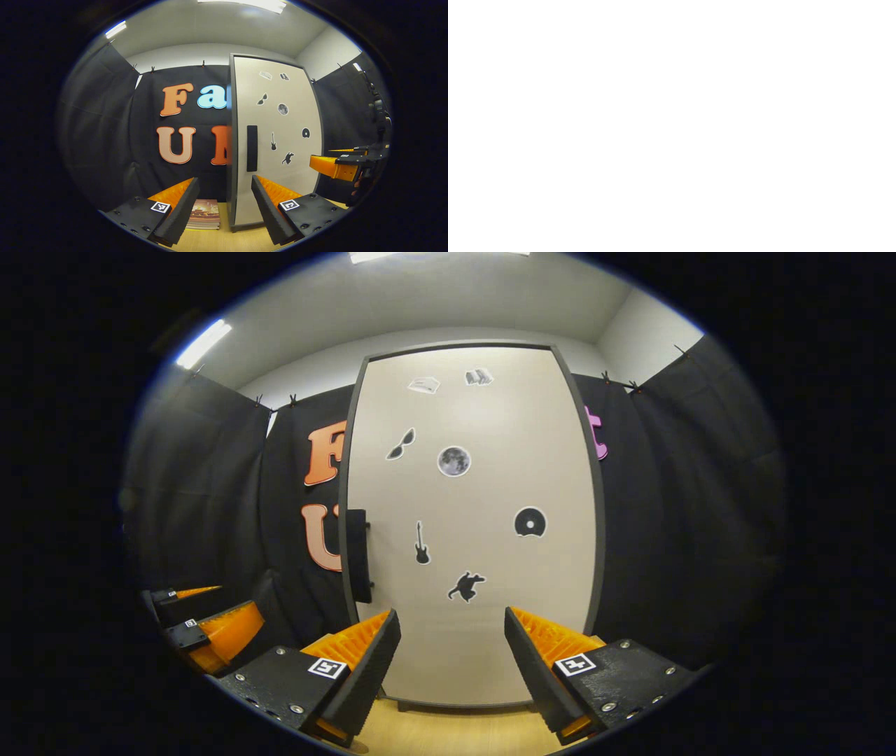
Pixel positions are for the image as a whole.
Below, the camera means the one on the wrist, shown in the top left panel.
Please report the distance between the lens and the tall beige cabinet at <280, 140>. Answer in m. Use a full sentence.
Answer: The z-distance from the camera to the tall beige cabinet at <280, 140> is 0.327 m.
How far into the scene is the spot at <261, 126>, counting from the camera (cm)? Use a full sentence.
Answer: In camera coordinates, the spot at <261, 126> has a depth of 33.4 cm.
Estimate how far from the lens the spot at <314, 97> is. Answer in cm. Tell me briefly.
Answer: The depth of the spot at <314, 97> is 35.9 cm.
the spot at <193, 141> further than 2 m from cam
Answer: nope
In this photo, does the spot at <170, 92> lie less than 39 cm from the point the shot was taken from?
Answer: nope
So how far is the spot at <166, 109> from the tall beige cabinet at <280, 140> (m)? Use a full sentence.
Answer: The segment joining the spot at <166, 109> and the tall beige cabinet at <280, 140> has a length of 0.814 m.
